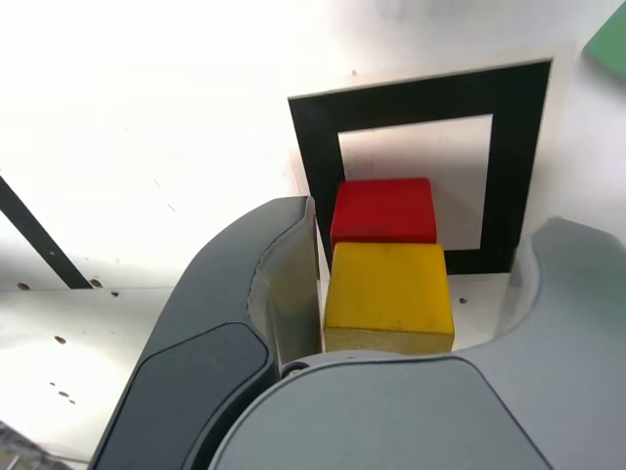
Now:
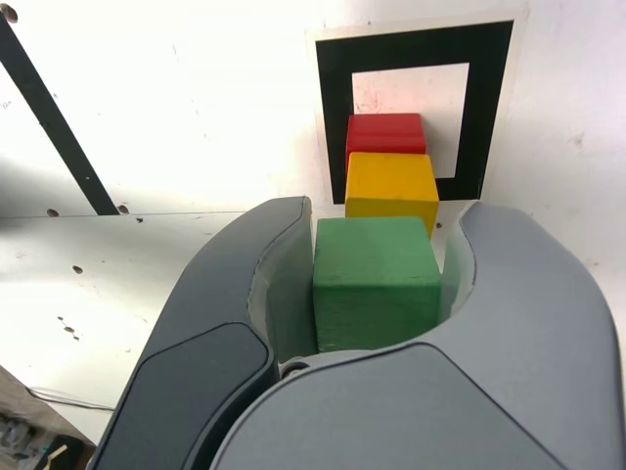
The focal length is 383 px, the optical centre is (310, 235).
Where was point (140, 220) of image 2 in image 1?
[115, 294]
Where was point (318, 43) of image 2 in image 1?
[291, 101]
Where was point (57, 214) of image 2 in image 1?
[28, 288]
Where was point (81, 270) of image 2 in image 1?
[64, 341]
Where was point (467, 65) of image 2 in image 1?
[490, 116]
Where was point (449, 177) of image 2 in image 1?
[473, 249]
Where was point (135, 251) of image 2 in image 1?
[116, 323]
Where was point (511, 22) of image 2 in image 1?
[547, 62]
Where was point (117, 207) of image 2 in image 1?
[89, 281]
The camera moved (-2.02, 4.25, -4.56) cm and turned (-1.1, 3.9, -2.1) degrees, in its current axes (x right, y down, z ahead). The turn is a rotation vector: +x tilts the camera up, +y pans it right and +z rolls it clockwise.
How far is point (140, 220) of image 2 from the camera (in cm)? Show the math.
Same point in image 1: (115, 294)
Lens distortion: small
With the camera's turn undone = (115, 294) rotated by (1.1, -3.9, 2.1) degrees = (80, 281)
Parallax in y = 281 - 220 = 61 px
Pixels from centre = 281 - 235 = 46 px
Depth = (focal length * move down - pixels from centre * move ahead) / parallax = (383 * 4.25 - 46 * (-4.56)) / 61 = (1627.75 - (-209.76)) / 61 = 1837.51 / 61 = 30.1 cm
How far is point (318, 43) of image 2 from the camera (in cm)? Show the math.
Same point in image 1: (291, 101)
Lens distortion: small
With the camera's turn undone = (291, 101) rotated by (1.1, -3.9, 2.1) degrees = (270, 91)
Parallax in x = 270 - 318 = -48 px
Pixels from centre = 270 - 310 = -40 px
Depth = (focal length * move right - pixels from centre * move ahead) / parallax = (383 * (-2.02) - (-40) * (-4.56)) / (-48) = (-773.66 - 182.4) / (-48) = -956.06 / (-48) = 19.9 cm
